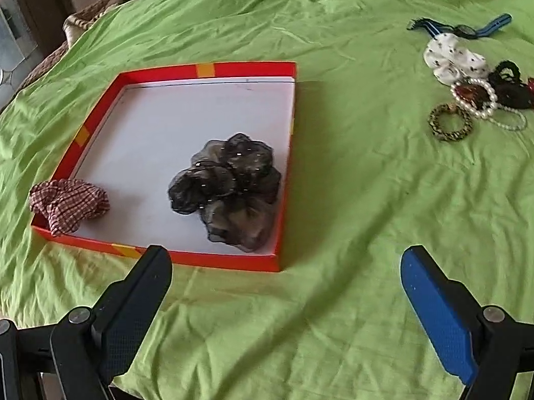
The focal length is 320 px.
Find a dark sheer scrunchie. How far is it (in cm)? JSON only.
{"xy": [229, 189], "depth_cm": 23.8}
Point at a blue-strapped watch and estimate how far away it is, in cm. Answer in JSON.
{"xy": [464, 27], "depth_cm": 48.0}
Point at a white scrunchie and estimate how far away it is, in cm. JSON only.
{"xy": [454, 59], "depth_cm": 33.8}
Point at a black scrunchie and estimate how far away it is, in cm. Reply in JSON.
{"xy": [512, 87], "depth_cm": 32.5}
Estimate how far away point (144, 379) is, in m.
0.178
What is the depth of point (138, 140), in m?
0.347
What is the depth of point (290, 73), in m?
0.395
